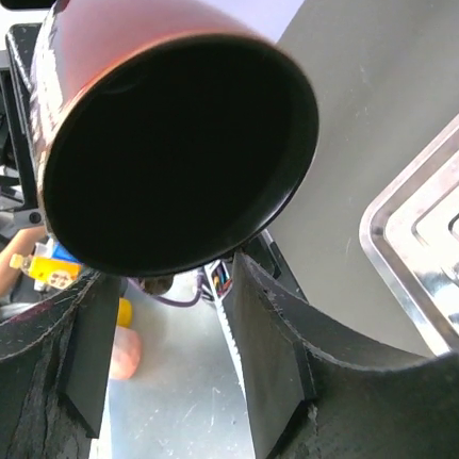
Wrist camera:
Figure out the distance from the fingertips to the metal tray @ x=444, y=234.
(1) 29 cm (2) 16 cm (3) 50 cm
1
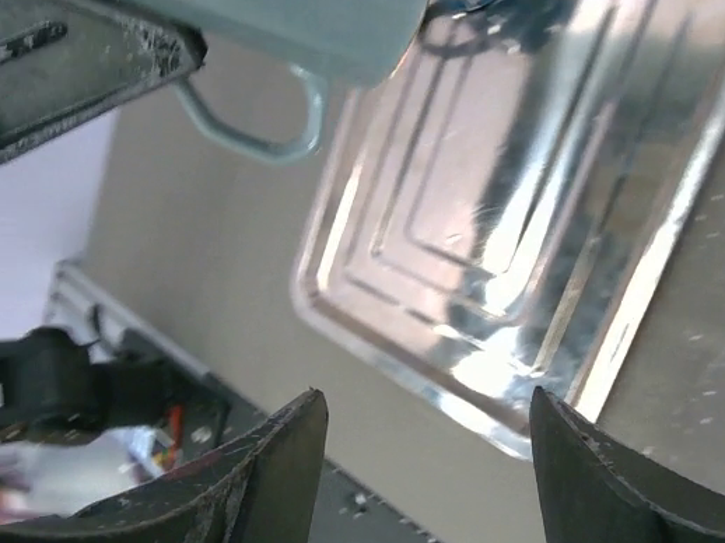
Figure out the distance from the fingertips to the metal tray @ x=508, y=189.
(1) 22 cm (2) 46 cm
1
